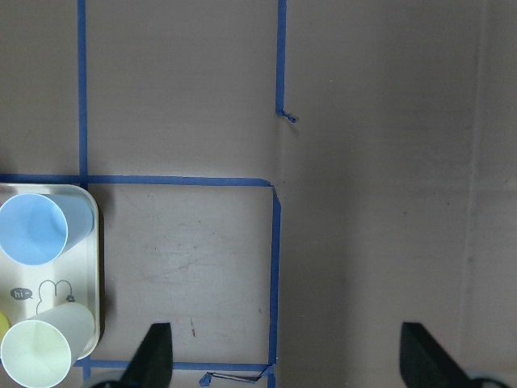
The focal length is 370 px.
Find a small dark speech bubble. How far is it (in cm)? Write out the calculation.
Position in the image: (22, 293)
Endpoints: (10, 294), (31, 294)
Size in pixels = 31 - 10 = 21 px
Real size ≈ 2.8 cm
Depth = focal length · real size / size in pixels = 370 · 2.8 / 21 = 49.3 cm
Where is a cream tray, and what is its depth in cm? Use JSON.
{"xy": [91, 267], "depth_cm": 47.2}
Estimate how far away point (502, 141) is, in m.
0.457
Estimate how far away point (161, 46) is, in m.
0.449
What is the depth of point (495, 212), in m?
0.464
